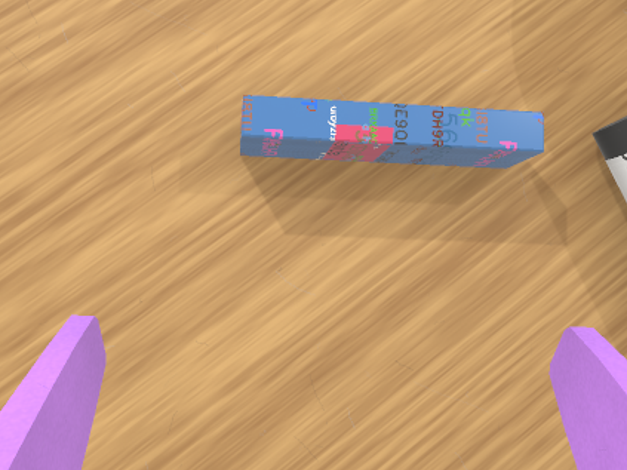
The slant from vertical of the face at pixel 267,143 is 1 deg.
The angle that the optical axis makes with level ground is 80 deg.
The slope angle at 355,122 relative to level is 0 deg.
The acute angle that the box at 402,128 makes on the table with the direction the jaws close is 0 deg.
